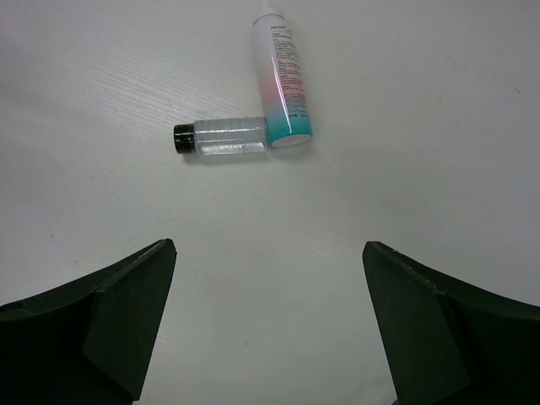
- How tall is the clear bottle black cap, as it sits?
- 3.0 cm
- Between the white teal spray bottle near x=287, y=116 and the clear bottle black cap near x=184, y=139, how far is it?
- 10.1 cm
